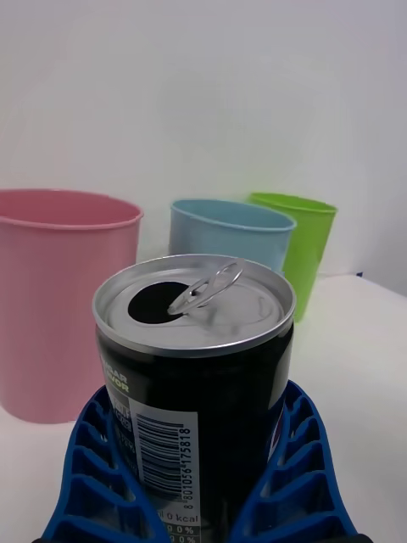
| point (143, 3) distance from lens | 44.5 cm |
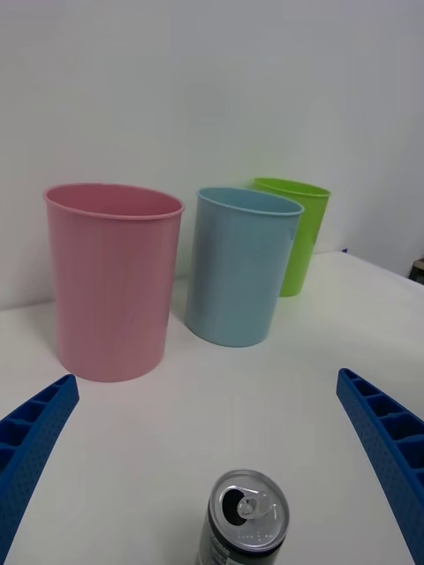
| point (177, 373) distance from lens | 48.7 cm |
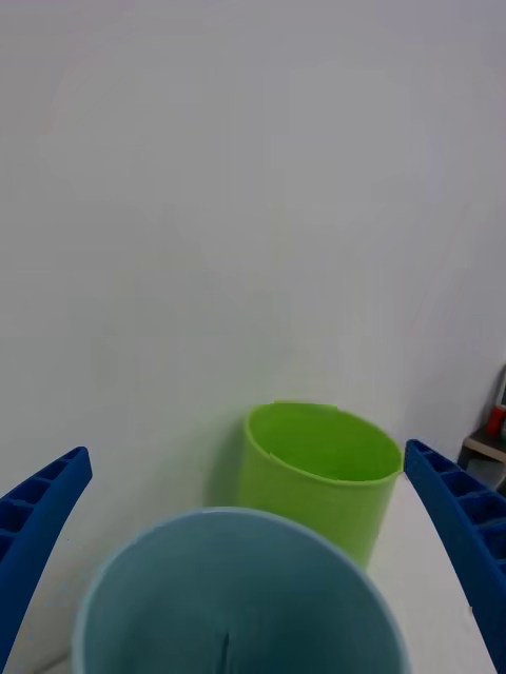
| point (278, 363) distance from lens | 47.3 cm |
